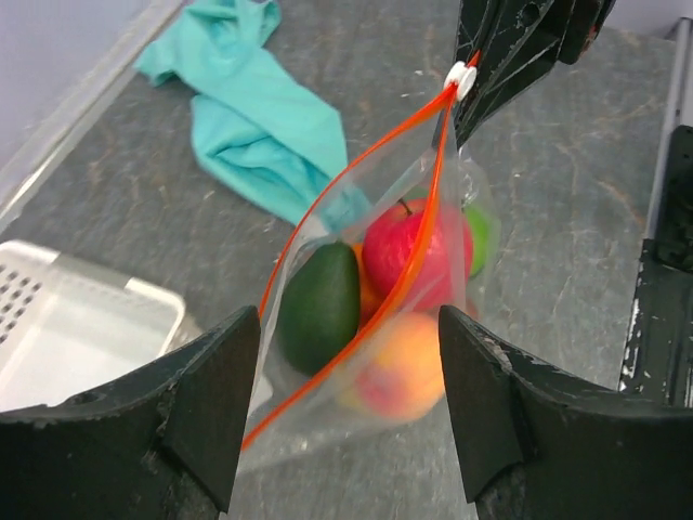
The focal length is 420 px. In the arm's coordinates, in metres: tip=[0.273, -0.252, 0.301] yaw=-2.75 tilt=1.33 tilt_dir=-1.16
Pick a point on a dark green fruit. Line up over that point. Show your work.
Dark green fruit: pixel (321, 298)
Spot straight below the gripper: (370, 408)
Error right in the picture ≈ -0.027 m
Error up in the picture ≈ 0.055 m
Picture right, in the arm's axes = (cos(yaw), sin(yaw)) = (cos(-2.75), sin(-2.75)) = (-0.924, -0.382)
Picture up, in the arm's axes = (-sin(yaw), cos(yaw)) = (0.382, -0.924)
Move = error right × picture right + error up × picture up = -0.027 × (-0.924, -0.382) + 0.055 × (0.382, -0.924) = (0.046, -0.041) m
Target = tip + move = (0.273, -0.252) + (0.046, -0.041) = (0.319, -0.293) m
Distance to move = √(0.046² + (-0.041)²) = 0.062 m
Lined up already (within 0.02 m)? 0.062 ≥ 0.02, so no
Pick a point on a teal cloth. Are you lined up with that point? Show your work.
Teal cloth: pixel (267, 138)
Spot straight below the gripper: (370, 408)
Error right in the picture ≈ -0.117 m
Error up in the picture ≈ 0.313 m
Picture right, in the arm's axes = (cos(yaw), sin(yaw)) = (cos(-2.75), sin(-2.75)) = (-0.924, -0.382)
Picture up, in the arm's axes = (-sin(yaw), cos(yaw)) = (0.382, -0.924)
Move = error right × picture right + error up × picture up = -0.117 × (-0.924, -0.382) + 0.313 × (0.382, -0.924) = (0.228, -0.245) m
Target = tip + move = (0.273, -0.252) + (0.228, -0.245) = (0.501, -0.497) m
Distance to move = √(0.228² + (-0.245)²) = 0.335 m
Lined up (within 0.02 m)? 0.335 ≥ 0.02, so no
